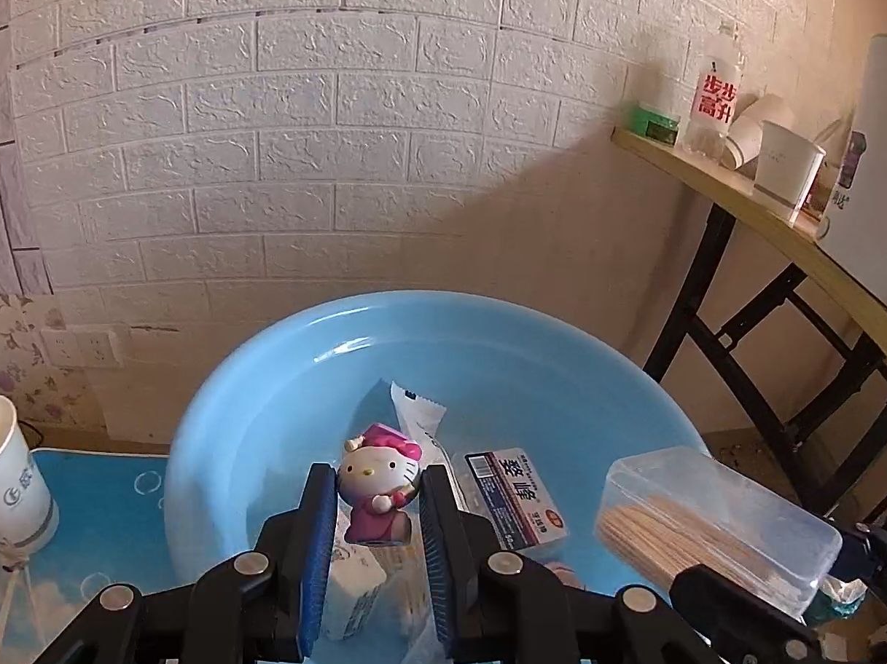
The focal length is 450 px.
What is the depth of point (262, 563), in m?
0.08
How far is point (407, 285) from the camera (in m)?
0.67
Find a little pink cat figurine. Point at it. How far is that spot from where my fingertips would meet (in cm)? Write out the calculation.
Where the fingertips would meet: pixel (377, 480), depth ≈ 13.1 cm
Little pink cat figurine: pixel (381, 462), depth ≈ 11.4 cm
Forward = object depth - fingertip depth = 11.4 - 13.1 = -1.7 cm
Right of the fingertips ≈ 0.1 cm
Down from the fingertips ≈ -0.9 cm
Distance = √(forward² + right² + down²) = √((-1.7)² + 0.1² + (-0.9)²) = 1.9 cm
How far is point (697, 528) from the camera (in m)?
0.11
